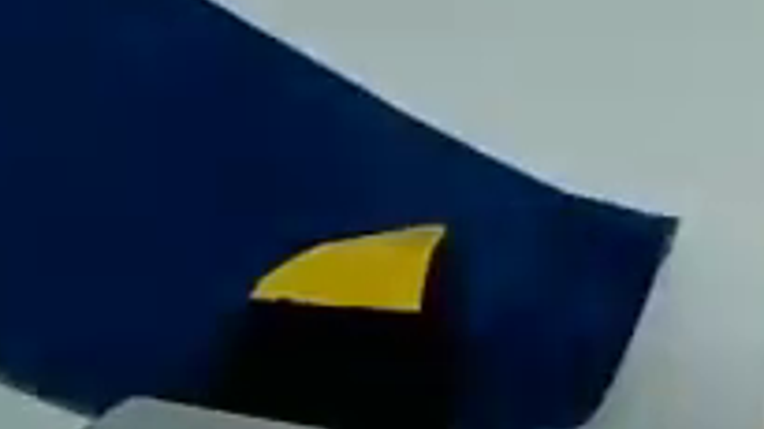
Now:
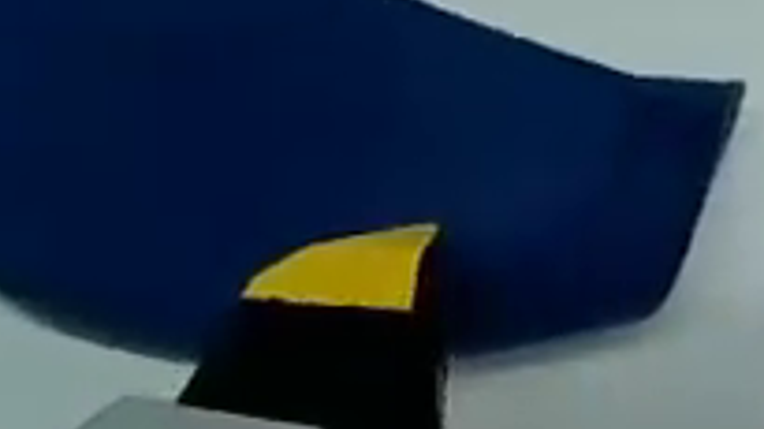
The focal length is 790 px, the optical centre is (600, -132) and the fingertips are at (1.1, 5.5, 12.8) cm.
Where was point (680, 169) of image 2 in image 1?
[613, 281]
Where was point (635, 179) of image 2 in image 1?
[571, 296]
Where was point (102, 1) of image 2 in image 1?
[34, 26]
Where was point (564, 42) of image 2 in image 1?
[503, 151]
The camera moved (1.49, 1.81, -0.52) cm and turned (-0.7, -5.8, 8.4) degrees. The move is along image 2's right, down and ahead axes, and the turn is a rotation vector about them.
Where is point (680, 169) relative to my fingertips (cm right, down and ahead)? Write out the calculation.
Same point in image 1: (613, 281)
Lens distortion: too large to triangulate
Depth by eye ~ 13.8 cm
Right of the camera ~ 1.5 cm
Down from the camera ~ 5.6 cm
Offset = (right, down, depth) - fingertips = (1.5, 5.6, 13.8) - (1.1, 5.5, 12.8) = (0.4, 0.1, 1.0) cm
Between the fingers? maybe
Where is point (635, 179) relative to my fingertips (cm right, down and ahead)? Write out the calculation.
Same point in image 1: (571, 296)
Lens distortion: too large to triangulate
Depth by eye ~ 13.7 cm
Right of the camera ~ 0.6 cm
Down from the camera ~ 5.7 cm
Offset = (right, down, depth) - fingertips = (0.6, 5.7, 13.7) - (1.1, 5.5, 12.8) = (-0.5, 0.2, 0.9) cm
Between the fingers? maybe
